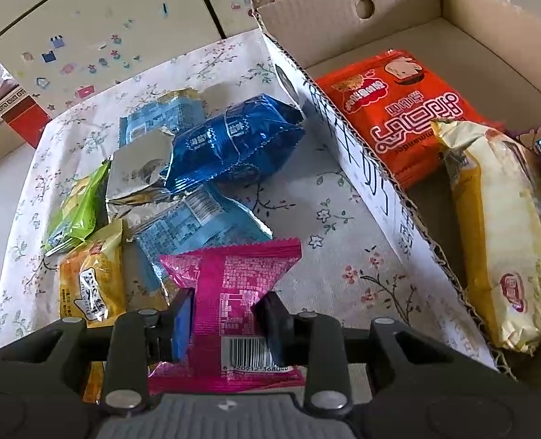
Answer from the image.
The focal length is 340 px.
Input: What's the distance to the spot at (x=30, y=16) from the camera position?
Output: 0.273m
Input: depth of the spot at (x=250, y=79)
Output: 0.312m
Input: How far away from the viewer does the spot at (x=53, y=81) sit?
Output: 0.356m
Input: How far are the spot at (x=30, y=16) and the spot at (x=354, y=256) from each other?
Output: 0.410m
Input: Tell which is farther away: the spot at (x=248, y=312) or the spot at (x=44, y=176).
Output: the spot at (x=44, y=176)
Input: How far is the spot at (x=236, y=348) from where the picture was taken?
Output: 0.124m
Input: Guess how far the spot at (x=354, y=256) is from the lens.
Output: 0.199m
